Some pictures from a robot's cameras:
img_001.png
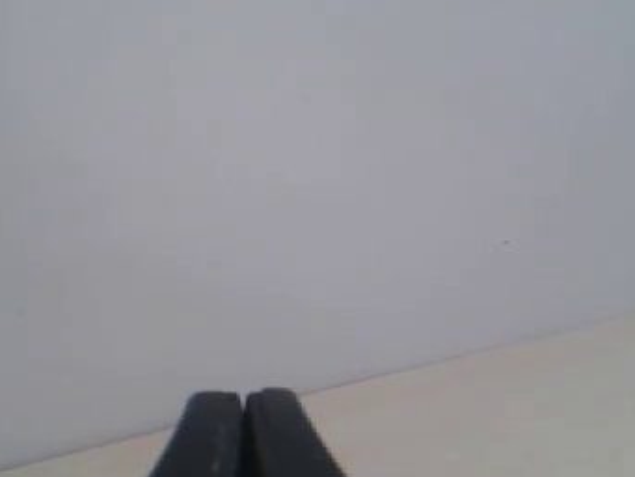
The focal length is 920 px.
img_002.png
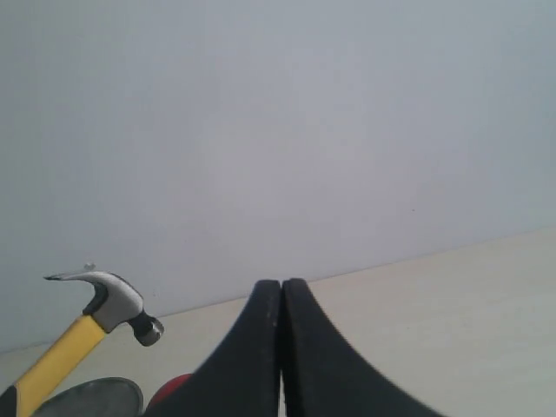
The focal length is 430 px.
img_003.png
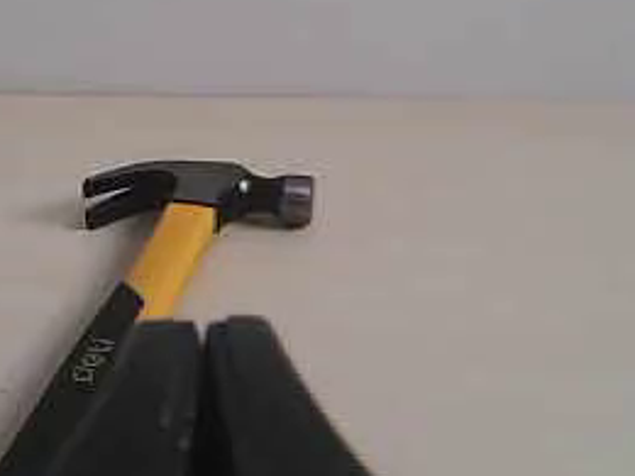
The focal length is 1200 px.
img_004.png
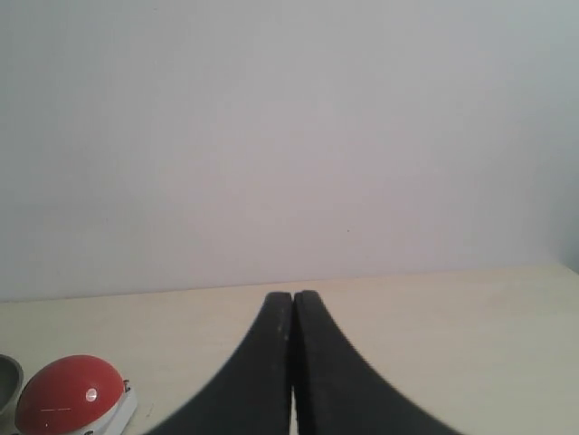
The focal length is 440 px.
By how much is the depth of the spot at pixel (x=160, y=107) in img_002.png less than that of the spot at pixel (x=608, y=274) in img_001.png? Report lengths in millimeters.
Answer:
98 mm
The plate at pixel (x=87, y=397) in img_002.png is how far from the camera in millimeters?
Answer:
513 mm
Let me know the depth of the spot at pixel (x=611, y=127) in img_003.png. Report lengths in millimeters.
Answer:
602 mm
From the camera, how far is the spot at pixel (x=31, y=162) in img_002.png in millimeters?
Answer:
570 mm
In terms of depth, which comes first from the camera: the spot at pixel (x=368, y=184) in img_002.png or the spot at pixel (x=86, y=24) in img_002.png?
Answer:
the spot at pixel (x=86, y=24) in img_002.png
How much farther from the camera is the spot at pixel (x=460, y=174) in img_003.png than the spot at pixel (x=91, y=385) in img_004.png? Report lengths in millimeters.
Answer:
183 mm
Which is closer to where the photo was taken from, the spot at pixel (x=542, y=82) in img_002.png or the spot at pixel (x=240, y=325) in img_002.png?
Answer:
the spot at pixel (x=240, y=325) in img_002.png
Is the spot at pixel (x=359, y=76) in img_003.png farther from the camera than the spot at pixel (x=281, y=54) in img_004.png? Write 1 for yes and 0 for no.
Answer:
1
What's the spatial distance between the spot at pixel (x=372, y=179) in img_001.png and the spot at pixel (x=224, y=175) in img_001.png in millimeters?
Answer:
95 mm
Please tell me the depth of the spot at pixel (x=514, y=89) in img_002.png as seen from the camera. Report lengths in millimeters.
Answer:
542 mm
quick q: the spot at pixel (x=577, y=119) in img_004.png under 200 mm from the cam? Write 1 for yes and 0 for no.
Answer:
0
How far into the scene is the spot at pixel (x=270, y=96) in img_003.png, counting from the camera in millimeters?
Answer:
638 mm
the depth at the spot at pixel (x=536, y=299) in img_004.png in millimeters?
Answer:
593 mm
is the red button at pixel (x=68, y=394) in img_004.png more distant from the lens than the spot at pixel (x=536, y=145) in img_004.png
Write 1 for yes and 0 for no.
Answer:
0
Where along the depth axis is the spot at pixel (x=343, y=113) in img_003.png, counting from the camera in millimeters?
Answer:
608 mm
